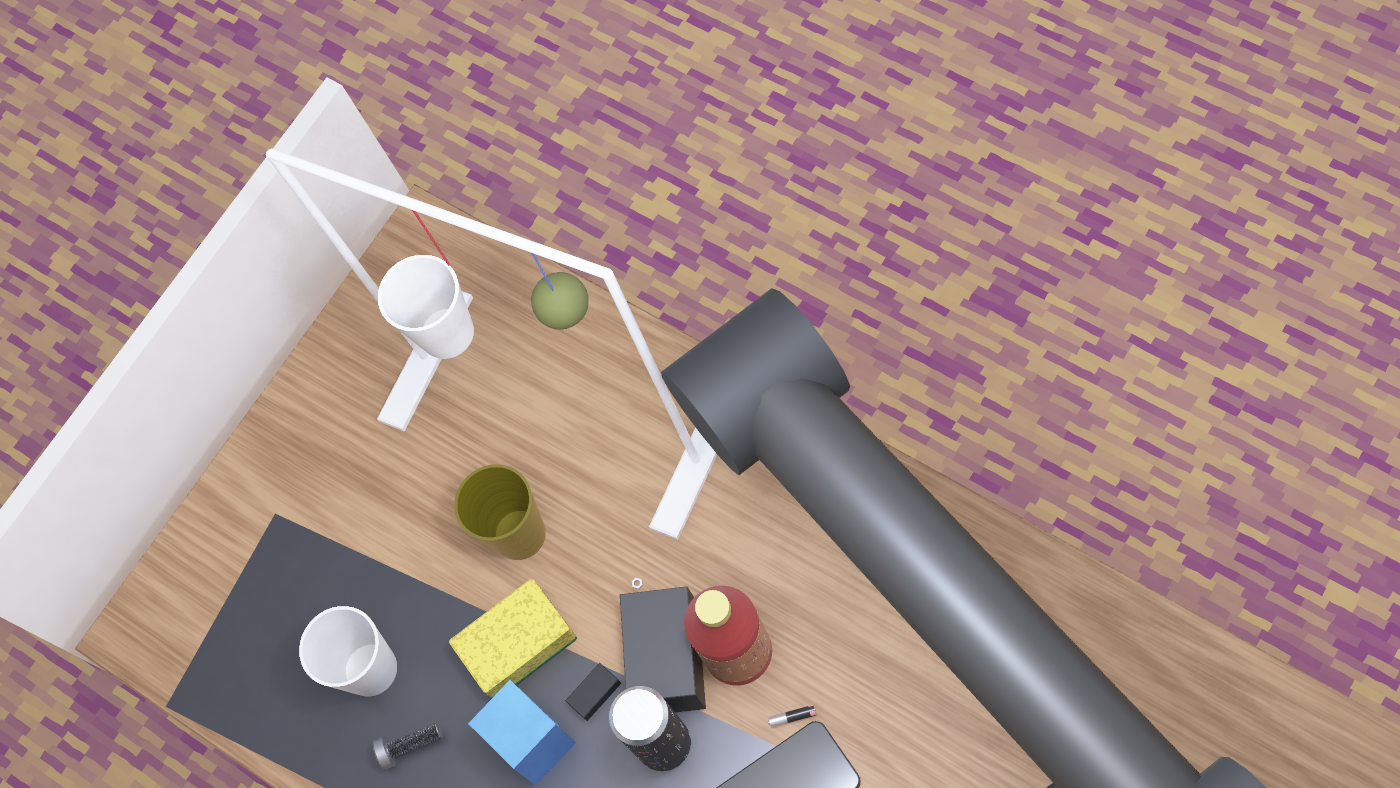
What distance is the cup near [424, 303] from the camera at (cm)?
172
At what distance from the camera does the block near [522, 733] appear (cm)?
175
The ball near [560, 301] is less than 200 cm from camera, true?
yes
